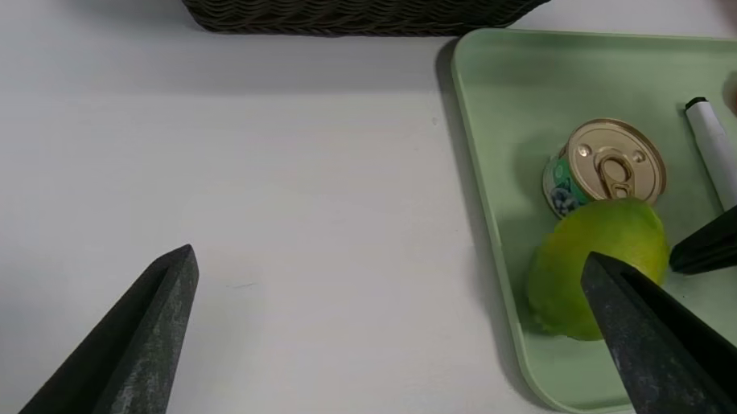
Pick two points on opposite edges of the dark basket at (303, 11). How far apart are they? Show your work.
Physical size ≈ 22.4 cm
Edges: (190, 12), (529, 12)
Apparent size = 529 - 190 = 339 px
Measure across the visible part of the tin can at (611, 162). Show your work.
Physical size ≈ 7.3 cm
Edges: (543, 174), (660, 155)
Apparent size = sqrt((660 - 543)^2 + (174 - 155)^2) = 119 px
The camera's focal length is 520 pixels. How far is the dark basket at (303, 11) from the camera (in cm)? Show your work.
Distance = focal length * physical size / apparent size = 520 * 22.4 / 339 = 34.4 cm
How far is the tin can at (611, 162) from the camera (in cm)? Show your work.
Distance = focal length * physical size / apparent size = 520 * 7.3 / 119 = 31.9 cm
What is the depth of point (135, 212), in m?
0.287
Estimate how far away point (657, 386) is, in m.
0.096
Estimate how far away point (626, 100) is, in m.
0.382
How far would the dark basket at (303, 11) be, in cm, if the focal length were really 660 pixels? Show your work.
Distance = focal length * physical size / apparent size = 660 * 22.4 / 339 = 43.6 cm
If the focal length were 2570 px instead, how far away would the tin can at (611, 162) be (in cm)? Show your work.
Distance = focal length * physical size / apparent size = 2570 * 7.3 / 119 = 157.7 cm
